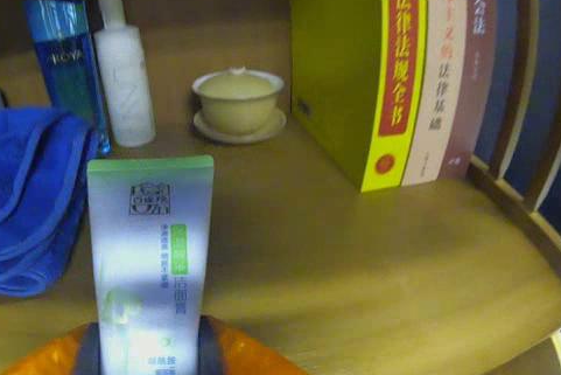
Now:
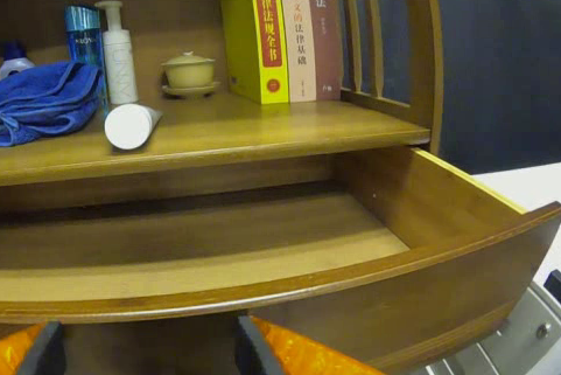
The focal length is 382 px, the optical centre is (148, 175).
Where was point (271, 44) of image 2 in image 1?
[397, 99]
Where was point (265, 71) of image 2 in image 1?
[379, 142]
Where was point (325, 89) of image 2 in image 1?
[452, 162]
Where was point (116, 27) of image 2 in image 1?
[116, 25]
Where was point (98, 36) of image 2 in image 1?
[87, 45]
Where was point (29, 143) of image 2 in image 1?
out of view
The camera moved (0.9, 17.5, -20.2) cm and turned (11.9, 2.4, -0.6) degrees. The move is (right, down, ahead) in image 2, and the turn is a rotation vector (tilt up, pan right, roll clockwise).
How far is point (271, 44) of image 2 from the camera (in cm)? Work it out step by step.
In image 1: (397, 99)
Lens distortion: too large to triangulate
Estimated depth ≈ 43.4 cm
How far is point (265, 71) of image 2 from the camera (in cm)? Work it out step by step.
In image 1: (379, 142)
Lens distortion: too large to triangulate
Estimated depth ≈ 44.8 cm
